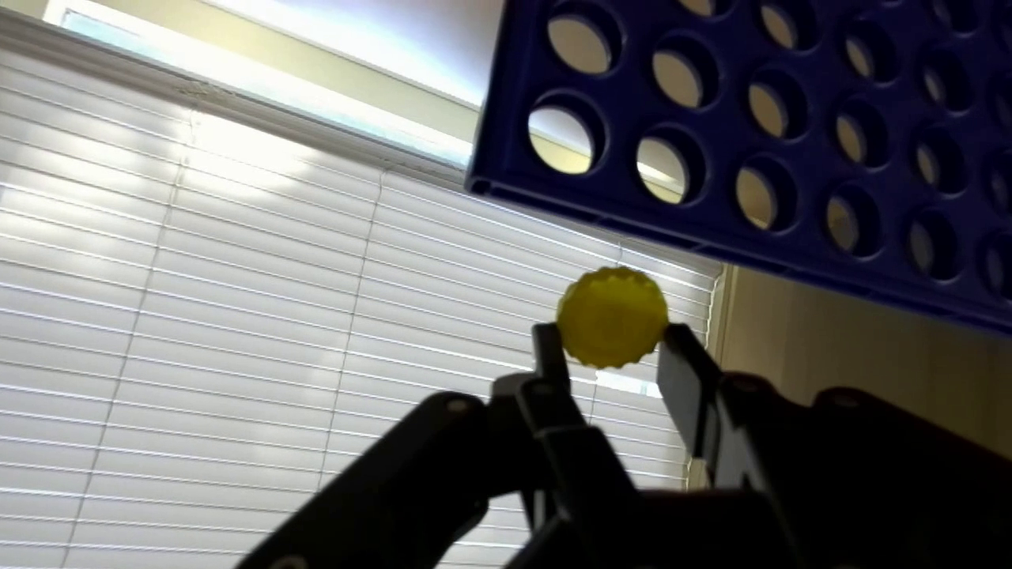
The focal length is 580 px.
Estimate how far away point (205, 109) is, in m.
0.596
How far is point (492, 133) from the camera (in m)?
0.162
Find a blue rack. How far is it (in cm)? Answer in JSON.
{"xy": [922, 97], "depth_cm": 20.4}
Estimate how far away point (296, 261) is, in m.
0.624
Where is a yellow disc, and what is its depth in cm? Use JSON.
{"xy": [613, 307], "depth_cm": 16.0}
